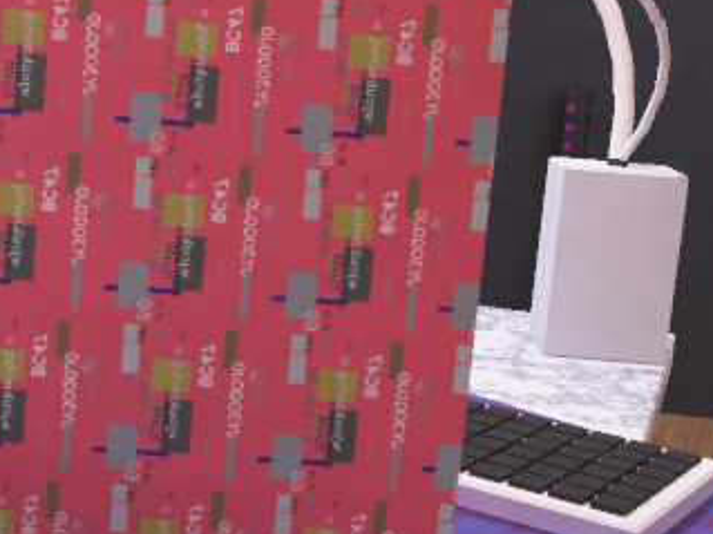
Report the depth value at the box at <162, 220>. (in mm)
512

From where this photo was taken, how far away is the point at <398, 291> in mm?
530

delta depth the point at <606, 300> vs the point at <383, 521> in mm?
477

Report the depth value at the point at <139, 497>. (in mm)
530

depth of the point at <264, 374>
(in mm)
528

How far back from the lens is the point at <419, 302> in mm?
532

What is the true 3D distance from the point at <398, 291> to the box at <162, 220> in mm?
87

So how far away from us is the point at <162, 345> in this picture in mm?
520

